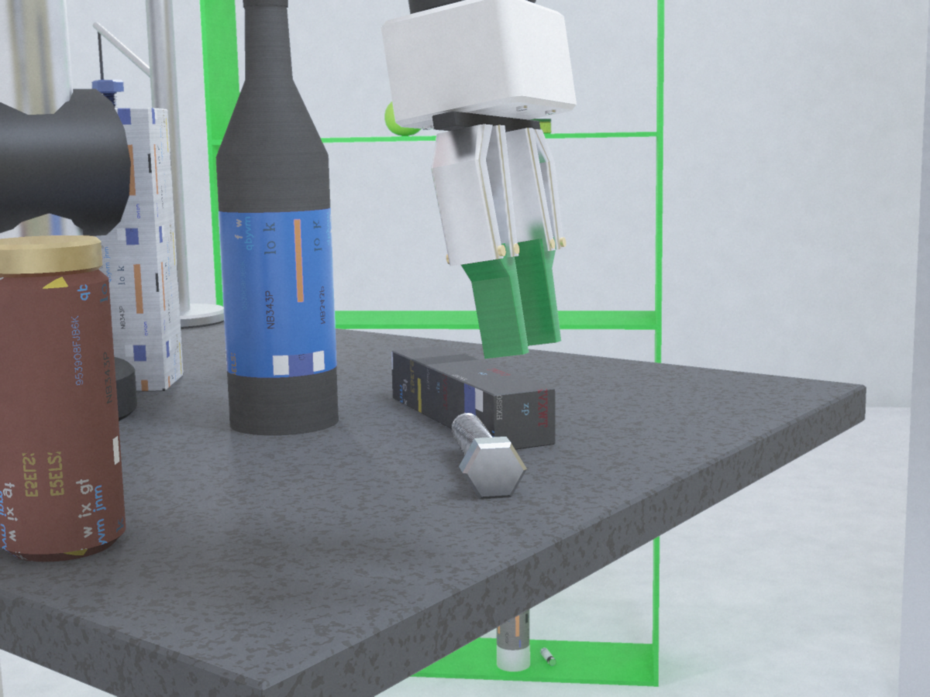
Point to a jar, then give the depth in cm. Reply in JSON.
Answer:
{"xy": [57, 401], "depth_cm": 57.2}

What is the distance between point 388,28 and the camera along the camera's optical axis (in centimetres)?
50.8

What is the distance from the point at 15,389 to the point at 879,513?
2.828 meters

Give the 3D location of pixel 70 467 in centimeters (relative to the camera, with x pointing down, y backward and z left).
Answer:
(5.6, -57.9, 18.6)

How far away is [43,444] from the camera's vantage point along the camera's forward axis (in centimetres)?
57.3

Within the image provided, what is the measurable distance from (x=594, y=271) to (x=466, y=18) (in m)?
3.822

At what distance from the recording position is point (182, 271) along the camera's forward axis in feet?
4.370

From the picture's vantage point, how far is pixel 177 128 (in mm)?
1309

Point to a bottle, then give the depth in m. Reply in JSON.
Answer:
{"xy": [276, 245], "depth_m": 0.808}

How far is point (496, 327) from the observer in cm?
52.0

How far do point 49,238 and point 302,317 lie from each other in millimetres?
250

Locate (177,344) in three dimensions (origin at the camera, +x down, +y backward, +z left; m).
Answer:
(-0.004, -1.029, 0.240)

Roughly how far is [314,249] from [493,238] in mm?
344

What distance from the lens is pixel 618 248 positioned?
426.2cm

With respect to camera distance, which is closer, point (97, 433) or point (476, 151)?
point (476, 151)

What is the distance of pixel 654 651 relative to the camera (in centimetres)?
213.0

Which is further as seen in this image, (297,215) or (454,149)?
(297,215)

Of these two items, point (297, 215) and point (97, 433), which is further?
point (297, 215)

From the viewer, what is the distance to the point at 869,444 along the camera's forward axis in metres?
3.746
